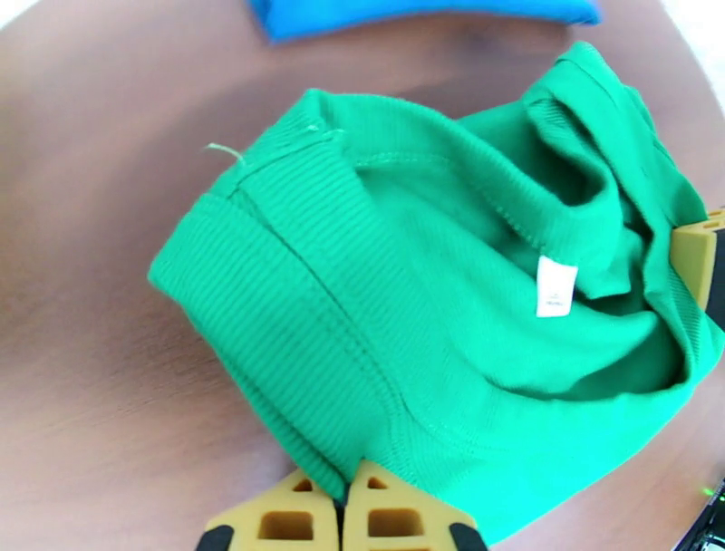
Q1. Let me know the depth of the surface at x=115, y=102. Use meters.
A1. 0.143 meters

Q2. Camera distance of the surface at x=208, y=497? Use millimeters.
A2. 140 millimeters

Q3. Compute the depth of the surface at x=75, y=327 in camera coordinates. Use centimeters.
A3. 13.6 centimeters

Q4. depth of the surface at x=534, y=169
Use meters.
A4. 0.140 meters

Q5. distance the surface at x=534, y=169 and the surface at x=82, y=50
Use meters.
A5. 0.246 meters

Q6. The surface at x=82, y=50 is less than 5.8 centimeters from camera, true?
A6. no

